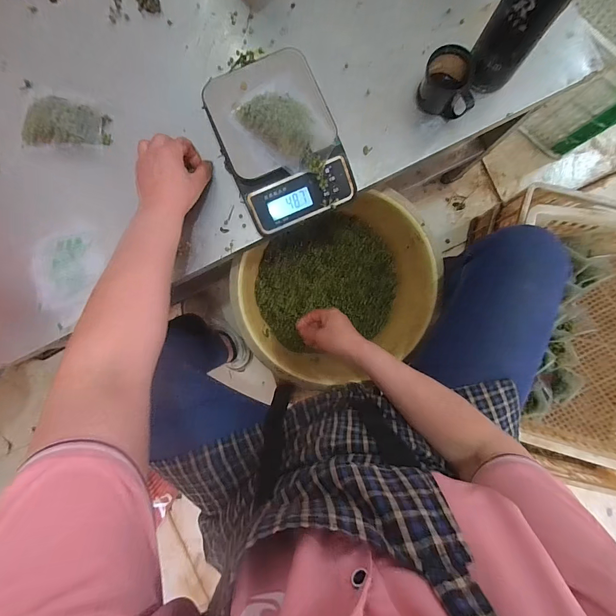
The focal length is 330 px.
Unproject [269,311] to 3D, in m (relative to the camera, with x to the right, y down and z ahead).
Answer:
(-0.077, 0.007, 0.653)

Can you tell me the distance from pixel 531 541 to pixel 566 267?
1.187 feet

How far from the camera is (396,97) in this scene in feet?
1.60

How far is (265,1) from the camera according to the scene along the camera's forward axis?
50.2 cm

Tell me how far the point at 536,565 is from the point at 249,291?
52.6cm

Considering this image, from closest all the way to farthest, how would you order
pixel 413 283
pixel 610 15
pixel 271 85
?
pixel 271 85 → pixel 413 283 → pixel 610 15

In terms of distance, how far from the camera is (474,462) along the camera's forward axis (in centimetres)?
36.6

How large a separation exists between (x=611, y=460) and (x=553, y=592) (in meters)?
0.56

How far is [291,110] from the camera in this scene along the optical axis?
0.40 meters

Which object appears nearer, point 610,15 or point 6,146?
point 6,146

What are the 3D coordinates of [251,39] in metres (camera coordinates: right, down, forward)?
(-0.085, -0.405, 0.501)

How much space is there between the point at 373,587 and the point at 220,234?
16.88 inches

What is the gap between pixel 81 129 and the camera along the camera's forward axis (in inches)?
19.05

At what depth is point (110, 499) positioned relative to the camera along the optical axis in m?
0.23

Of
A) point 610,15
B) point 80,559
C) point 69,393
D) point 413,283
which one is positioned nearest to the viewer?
point 80,559

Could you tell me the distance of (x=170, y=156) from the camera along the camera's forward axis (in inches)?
16.76

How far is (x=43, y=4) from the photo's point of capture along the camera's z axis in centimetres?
50.3

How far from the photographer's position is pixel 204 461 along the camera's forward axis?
452mm

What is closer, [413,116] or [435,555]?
[435,555]

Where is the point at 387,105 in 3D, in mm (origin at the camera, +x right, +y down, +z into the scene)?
(117, -298, 489)

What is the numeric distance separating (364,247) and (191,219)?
354mm

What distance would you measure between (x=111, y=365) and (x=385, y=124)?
47.4 cm

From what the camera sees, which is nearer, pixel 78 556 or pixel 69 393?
pixel 78 556
